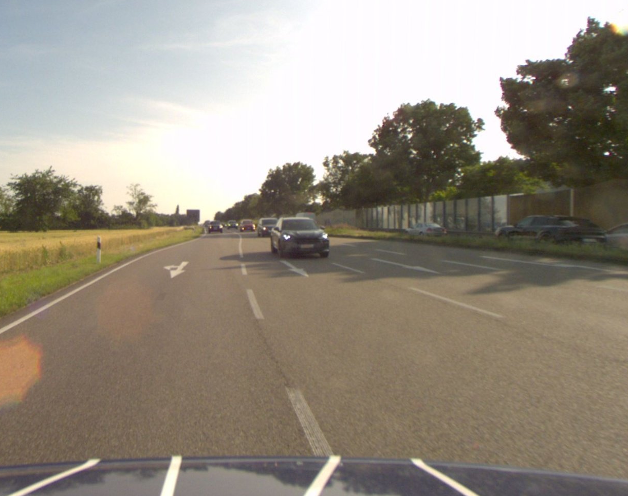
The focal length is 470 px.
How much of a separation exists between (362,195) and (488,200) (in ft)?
92.2

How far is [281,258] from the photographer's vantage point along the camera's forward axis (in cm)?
1996

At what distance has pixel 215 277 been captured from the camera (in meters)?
13.2

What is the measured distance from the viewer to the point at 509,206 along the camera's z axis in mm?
43836

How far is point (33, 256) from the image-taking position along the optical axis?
15.1m

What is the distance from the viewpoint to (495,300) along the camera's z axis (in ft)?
34.7

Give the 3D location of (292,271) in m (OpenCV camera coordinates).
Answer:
(-0.85, 0.73, 15.15)

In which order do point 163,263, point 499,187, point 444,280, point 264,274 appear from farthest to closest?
point 499,187, point 163,263, point 264,274, point 444,280

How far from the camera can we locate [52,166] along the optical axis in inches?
2120

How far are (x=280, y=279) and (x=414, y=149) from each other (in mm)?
56473

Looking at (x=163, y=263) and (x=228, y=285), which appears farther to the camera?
(x=163, y=263)

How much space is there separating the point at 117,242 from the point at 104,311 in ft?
70.2

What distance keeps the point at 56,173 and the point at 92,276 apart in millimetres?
51761

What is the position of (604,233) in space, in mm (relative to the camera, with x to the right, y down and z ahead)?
(10187, -642, 21515)

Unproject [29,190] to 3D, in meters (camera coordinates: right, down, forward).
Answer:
(-35.88, -7.18, 51.74)

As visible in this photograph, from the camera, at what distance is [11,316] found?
277 inches

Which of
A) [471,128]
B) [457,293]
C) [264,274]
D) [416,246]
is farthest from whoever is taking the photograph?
[471,128]

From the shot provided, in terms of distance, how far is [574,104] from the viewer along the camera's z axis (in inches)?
1299

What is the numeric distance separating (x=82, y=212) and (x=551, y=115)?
2503 inches

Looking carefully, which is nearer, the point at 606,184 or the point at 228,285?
the point at 228,285

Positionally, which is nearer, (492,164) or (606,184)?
(606,184)

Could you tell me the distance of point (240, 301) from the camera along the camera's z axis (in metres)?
9.47

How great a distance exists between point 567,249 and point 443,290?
973 centimetres
